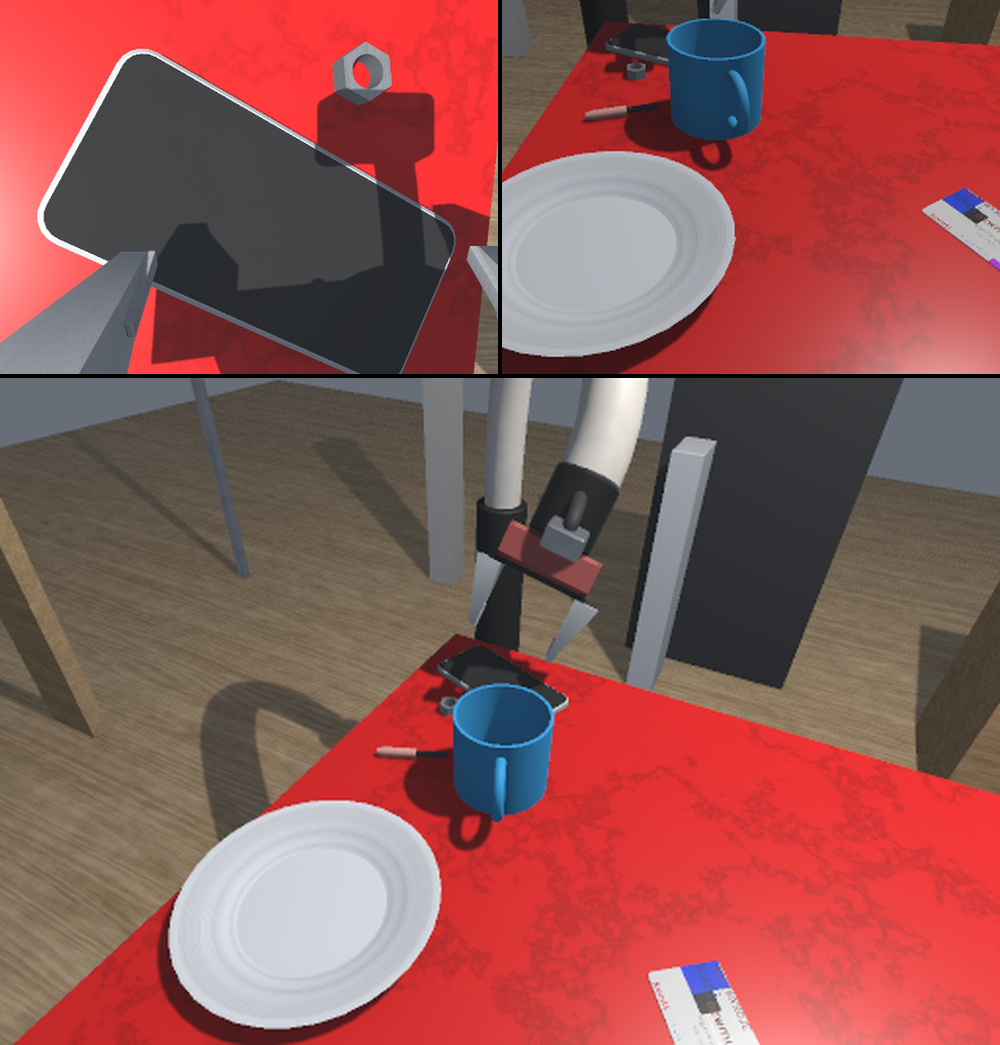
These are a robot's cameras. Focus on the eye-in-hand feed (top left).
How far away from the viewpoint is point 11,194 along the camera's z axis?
0.161 metres

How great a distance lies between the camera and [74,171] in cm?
15.8

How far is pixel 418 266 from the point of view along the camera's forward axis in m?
0.191

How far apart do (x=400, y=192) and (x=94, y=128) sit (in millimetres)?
120

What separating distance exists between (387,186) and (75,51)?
0.404 ft

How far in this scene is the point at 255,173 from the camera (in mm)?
174

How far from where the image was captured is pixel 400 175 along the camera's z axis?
198mm

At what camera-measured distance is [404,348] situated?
0.621 ft

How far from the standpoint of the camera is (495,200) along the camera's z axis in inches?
48.75

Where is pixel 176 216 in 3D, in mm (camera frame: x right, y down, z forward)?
(-25, 10, 166)

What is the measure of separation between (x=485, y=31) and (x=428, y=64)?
3.2 cm

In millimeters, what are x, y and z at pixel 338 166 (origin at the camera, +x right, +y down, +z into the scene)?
(34, -8, 182)

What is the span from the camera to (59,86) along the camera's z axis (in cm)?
16.5

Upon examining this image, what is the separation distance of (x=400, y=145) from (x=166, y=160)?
0.096 metres

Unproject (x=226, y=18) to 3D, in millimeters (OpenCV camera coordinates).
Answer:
(-8, -61, 180)

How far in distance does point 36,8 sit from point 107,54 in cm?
2.6

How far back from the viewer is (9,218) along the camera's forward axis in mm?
161
